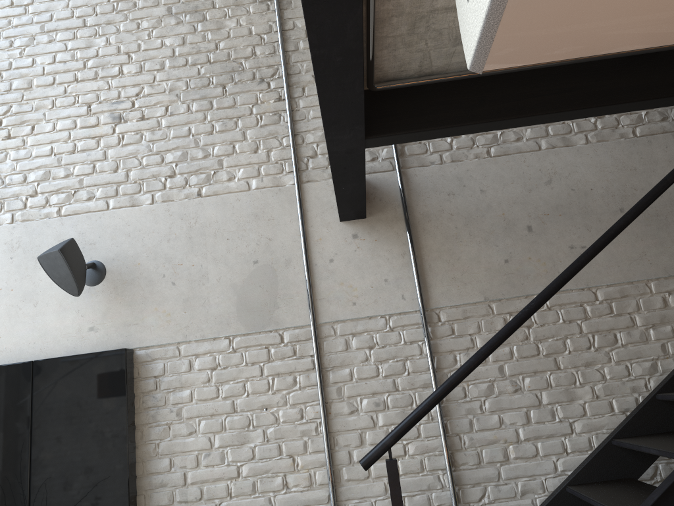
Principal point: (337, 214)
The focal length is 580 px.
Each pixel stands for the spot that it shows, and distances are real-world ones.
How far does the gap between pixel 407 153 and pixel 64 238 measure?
1971mm

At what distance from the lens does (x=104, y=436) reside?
2.85 m

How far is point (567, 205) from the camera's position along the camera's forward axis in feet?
10.3

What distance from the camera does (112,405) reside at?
2884 mm

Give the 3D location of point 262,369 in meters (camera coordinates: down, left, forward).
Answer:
(0.80, 0.38, 2.99)

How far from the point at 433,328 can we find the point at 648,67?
1.55m

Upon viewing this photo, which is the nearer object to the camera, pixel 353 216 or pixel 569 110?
pixel 569 110

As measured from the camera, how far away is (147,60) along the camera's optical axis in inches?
140

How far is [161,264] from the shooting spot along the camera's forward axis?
10.4 ft

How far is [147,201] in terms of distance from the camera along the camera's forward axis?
3.29m

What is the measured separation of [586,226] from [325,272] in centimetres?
142

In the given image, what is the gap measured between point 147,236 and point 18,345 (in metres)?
0.87

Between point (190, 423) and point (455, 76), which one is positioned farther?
point (190, 423)

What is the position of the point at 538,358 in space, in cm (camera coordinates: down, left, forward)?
(72, -102, 294)

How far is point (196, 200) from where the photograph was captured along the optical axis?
3.27 meters

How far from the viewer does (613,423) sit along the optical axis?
283cm

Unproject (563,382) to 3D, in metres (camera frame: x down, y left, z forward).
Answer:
(0.83, -1.12, 2.89)

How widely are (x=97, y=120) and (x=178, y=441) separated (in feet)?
6.17

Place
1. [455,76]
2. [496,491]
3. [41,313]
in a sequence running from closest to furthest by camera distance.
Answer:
[455,76] → [496,491] → [41,313]

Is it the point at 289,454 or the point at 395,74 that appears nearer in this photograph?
the point at 395,74

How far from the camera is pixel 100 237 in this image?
3235mm

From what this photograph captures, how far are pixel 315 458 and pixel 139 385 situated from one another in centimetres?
97

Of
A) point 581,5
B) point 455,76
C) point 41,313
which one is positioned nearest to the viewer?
point 581,5
